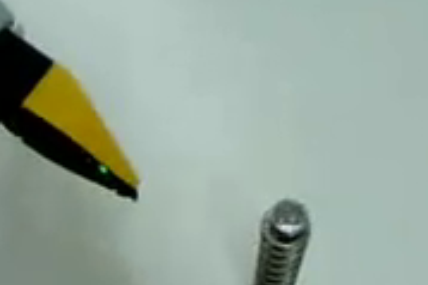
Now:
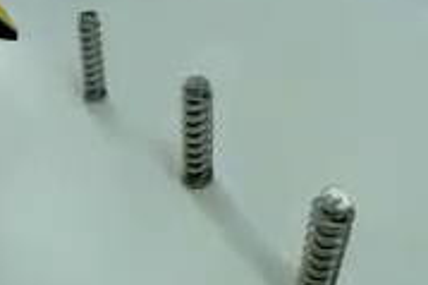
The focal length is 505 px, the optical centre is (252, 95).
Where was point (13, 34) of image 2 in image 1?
[123, 202]
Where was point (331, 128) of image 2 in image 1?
out of view
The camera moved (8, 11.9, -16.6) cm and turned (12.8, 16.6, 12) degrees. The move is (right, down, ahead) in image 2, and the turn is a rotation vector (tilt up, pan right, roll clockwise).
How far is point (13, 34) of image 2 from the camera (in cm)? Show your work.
In image 1: (123, 202)
Lens distortion: too large to triangulate
Estimated depth ≈ 29.6 cm
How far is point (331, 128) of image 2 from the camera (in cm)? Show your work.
In image 1: out of view, so can't triangulate
Estimated depth ≈ 30.9 cm
